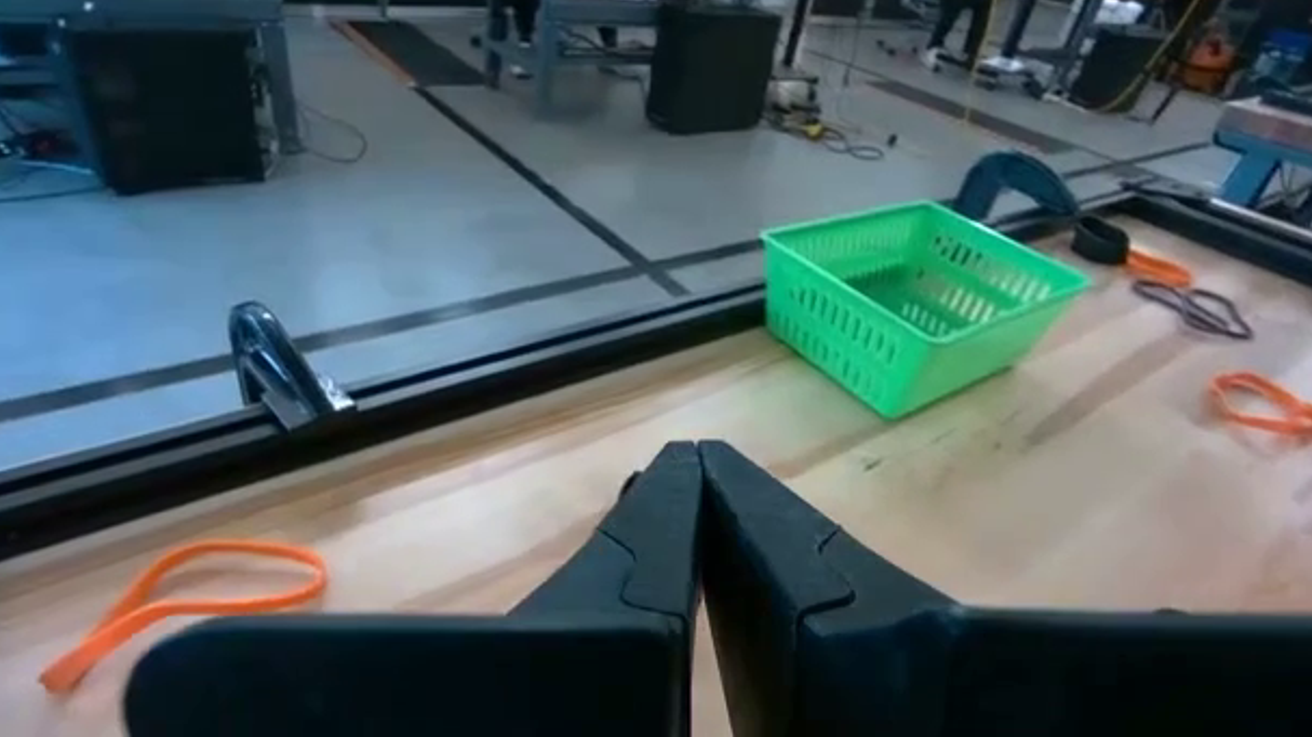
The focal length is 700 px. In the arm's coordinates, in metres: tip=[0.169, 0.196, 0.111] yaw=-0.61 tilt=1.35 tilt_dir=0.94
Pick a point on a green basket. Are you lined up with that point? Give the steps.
Green basket: pixel (915, 301)
Spot straight below the gripper: below the image
Error right in the image ≈ 0.177 m
Error up in the image ≈ 0.305 m
Image right, in the arm's axes = (cos(yaw), sin(yaw)) = (cos(-0.61), sin(-0.61)) = (0.820, -0.573)
Image up, in the arm's axes = (-sin(yaw), cos(yaw)) = (0.573, 0.820)
Move = error right × image right + error up × image up = 0.177 × (0.820, -0.573) + 0.305 × (0.573, 0.820) = (0.320, 0.149) m
New position = tip + move = (0.169, 0.196) + (0.320, 0.149) = (0.489, 0.345) m
Length of the move = √(0.320² + 0.149²) = 0.353 m
Lined up (within 0.02 m)? 0.353 ≥ 0.02, so no
